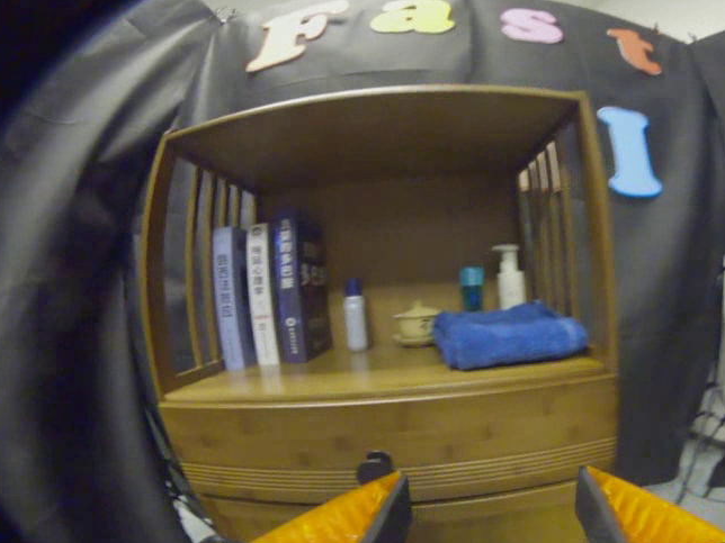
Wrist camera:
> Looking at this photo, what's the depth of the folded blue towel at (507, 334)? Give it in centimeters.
38 cm
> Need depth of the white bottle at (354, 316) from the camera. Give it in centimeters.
61 cm
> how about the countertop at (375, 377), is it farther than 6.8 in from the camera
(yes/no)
yes
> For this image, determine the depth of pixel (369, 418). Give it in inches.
13 in
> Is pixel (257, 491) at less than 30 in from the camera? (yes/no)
yes
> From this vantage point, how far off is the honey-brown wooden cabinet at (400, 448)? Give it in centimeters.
33 cm
